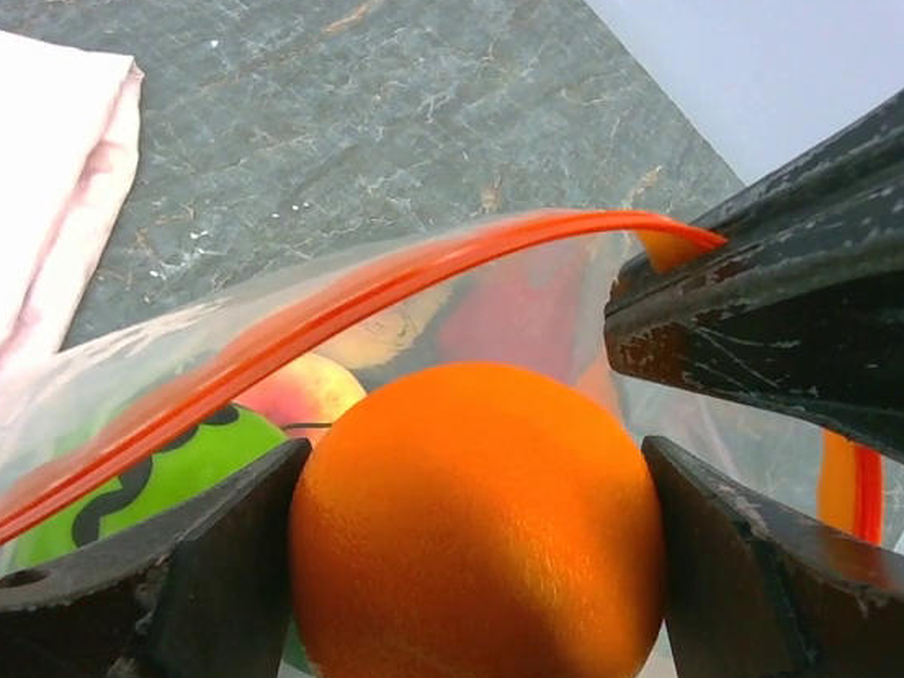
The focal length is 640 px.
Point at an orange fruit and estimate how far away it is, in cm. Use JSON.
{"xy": [478, 546], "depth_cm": 10.0}
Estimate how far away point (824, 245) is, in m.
0.065
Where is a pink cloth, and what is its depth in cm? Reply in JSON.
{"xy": [44, 113], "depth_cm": 30.6}
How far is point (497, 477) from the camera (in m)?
0.103
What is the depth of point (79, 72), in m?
0.325
